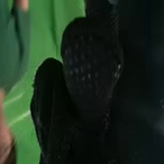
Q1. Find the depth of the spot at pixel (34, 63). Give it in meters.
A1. That's 1.224 meters.

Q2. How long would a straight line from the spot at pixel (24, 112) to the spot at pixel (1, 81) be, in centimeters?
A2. Somewhere around 61.1 centimeters.

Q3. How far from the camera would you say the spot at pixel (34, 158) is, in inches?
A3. Its depth is about 52.4 inches.

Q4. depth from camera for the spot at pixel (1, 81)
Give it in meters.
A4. It's about 0.637 meters away.

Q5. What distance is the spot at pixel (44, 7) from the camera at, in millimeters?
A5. Maybe 1267 millimeters.

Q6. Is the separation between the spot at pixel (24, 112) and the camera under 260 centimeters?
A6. yes

